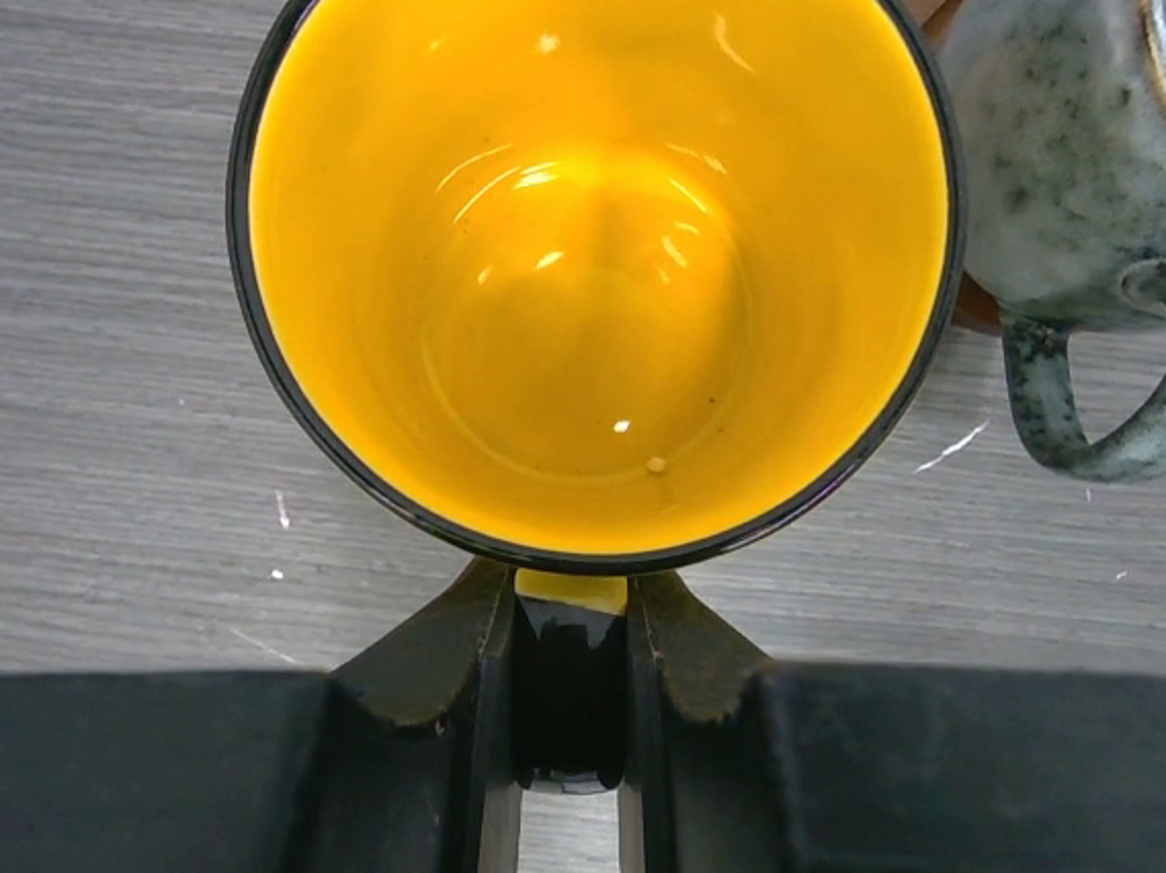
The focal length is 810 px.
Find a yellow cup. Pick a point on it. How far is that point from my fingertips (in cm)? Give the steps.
Where the fingertips would meet: pixel (566, 544), depth ~ 14.9 cm
Yellow cup: pixel (593, 232), depth ~ 14.5 cm
Ahead = object depth - fingertip depth = 14.5 - 14.9 = -0.4 cm
Right of the fingertips ~ 0.5 cm
Down from the fingertips ~ -5.7 cm
Total distance = sqrt(ahead**2 + right**2 + down**2) = sqrt((-0.4)**2 + 0.5**2 + (-5.7)**2) = 5.7 cm
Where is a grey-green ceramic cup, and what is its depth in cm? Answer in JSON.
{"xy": [1085, 64], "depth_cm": 13.7}
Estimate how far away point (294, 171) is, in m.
0.100
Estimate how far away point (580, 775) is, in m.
0.110
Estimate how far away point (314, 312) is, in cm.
10.4
